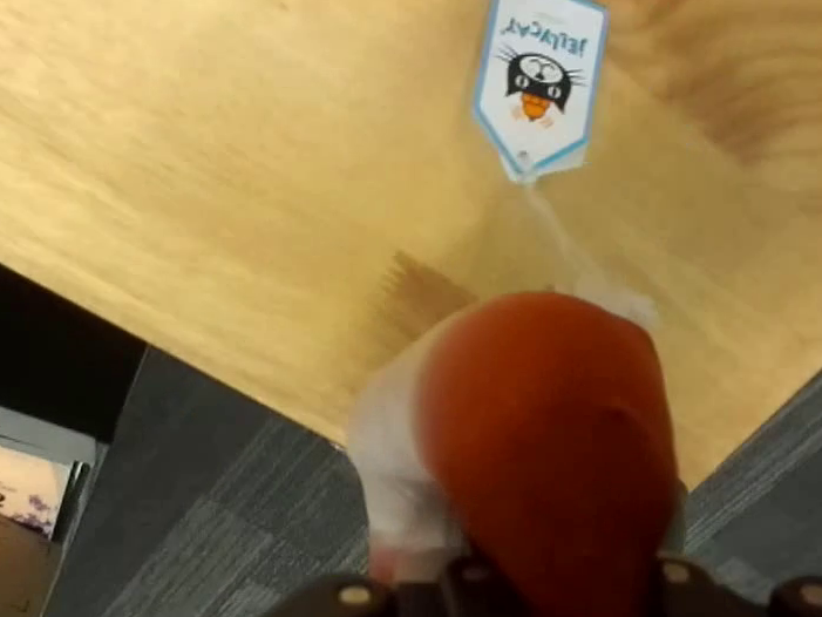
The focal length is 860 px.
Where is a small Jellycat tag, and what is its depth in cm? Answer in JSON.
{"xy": [547, 26], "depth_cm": 23.1}
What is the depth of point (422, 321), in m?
0.279
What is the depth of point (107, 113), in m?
0.242
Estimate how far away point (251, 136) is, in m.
0.246
